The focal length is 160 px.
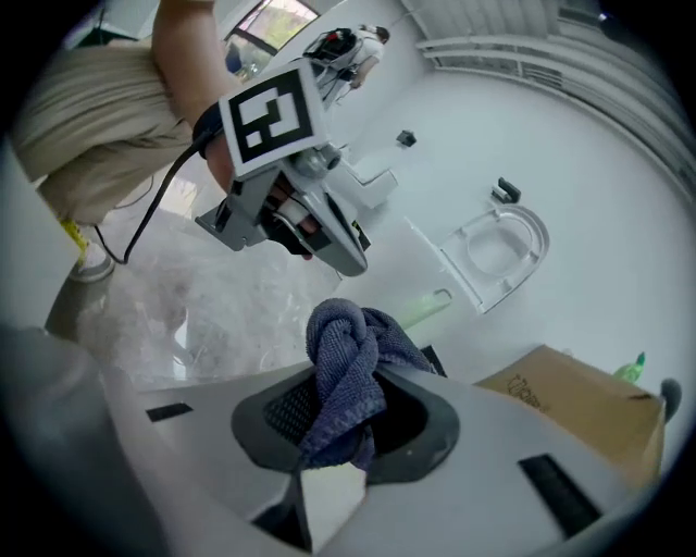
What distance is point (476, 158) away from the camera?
86.9cm

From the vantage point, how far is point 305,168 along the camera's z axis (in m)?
0.105

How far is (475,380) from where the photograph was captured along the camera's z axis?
2.261ft

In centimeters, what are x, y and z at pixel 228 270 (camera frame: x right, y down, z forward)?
(-34.9, -2.5, 41.2)

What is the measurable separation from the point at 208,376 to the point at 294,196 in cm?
36.9

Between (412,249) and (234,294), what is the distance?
0.449 meters

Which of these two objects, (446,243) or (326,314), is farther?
(446,243)

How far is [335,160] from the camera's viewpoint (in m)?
0.136

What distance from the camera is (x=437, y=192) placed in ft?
3.472

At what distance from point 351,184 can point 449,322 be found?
1.076 metres

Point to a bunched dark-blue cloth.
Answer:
(347, 358)

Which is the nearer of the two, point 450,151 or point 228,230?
point 228,230

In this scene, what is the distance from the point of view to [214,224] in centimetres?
13.0

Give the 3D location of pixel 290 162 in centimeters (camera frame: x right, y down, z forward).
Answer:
(-4.1, -8.2, 9.8)

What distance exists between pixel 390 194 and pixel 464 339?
126.6cm

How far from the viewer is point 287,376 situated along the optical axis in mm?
78

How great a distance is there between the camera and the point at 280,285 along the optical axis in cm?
52.7

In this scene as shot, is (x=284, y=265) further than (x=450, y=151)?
No
